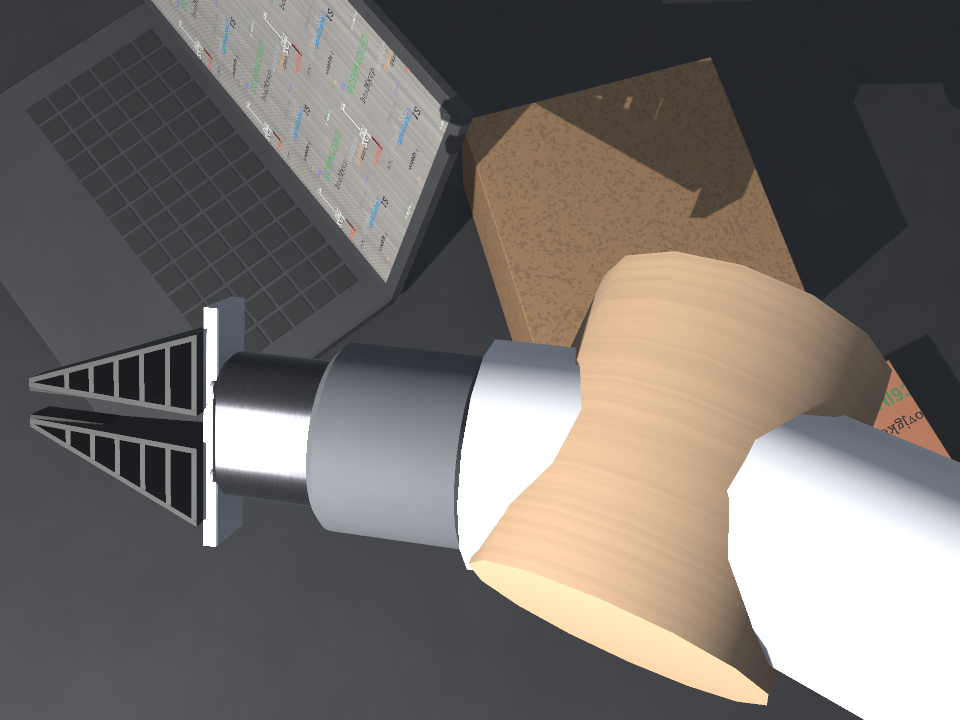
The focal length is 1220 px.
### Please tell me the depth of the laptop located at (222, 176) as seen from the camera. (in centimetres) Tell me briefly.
89.1 cm or so.

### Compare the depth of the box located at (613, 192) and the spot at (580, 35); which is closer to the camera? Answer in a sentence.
The box located at (613, 192) is closer.

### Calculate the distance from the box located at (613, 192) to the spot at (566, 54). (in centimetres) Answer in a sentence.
They're about 19.2 cm apart.

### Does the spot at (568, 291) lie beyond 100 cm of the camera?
No

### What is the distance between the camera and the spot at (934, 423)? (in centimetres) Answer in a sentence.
The spot at (934, 423) sits about 84.6 cm away.

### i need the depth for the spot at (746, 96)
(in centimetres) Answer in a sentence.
Its depth is about 92.7 cm.

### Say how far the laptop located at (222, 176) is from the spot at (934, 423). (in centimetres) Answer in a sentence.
My estimate is 53.4 cm.

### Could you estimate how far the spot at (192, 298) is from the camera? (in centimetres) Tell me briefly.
86.1 cm.

